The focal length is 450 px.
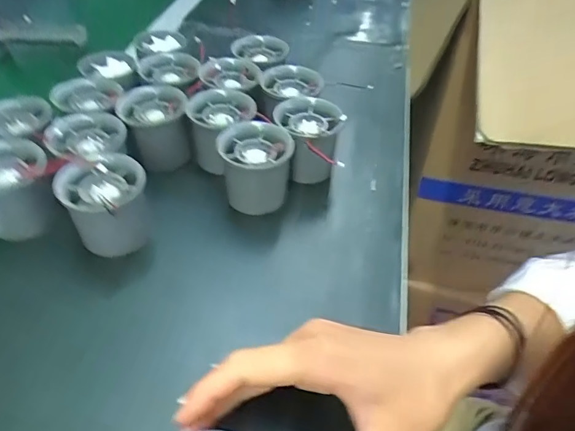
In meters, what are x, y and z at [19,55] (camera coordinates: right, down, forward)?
(-0.327, -0.195, 0.548)

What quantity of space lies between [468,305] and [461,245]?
0.128m

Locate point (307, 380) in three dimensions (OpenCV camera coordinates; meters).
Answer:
(0.009, 0.074, 0.202)

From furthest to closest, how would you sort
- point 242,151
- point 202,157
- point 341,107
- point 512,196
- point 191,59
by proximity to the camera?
point 512,196
point 341,107
point 191,59
point 202,157
point 242,151

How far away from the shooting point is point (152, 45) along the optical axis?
448mm

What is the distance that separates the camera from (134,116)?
36.8 centimetres

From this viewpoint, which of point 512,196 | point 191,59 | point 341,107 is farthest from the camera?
point 512,196

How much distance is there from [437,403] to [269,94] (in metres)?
0.278

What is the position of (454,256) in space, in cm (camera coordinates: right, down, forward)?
(24.3, 6.0, 65.4)

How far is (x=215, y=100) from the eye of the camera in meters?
0.381

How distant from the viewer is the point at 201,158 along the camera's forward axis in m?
0.379

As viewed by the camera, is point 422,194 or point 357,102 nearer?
point 357,102

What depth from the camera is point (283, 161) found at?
1.084 ft

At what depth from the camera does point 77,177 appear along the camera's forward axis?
12.06 inches

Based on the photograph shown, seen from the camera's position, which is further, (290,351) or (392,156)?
(392,156)

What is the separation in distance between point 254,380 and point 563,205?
19.09 inches

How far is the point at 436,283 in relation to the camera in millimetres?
700

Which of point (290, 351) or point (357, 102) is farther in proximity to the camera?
point (357, 102)

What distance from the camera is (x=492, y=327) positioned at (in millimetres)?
268

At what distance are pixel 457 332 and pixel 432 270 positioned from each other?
1.453ft

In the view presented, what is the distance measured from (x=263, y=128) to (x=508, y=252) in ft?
1.423

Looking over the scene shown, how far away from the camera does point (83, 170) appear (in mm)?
311

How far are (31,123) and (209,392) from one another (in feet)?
0.929
